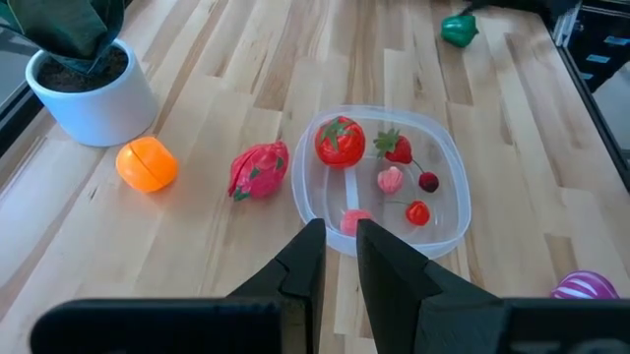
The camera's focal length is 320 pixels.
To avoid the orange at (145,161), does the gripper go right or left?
right
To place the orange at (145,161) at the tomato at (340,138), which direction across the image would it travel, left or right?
right
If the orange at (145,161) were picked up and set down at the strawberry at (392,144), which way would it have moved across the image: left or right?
right
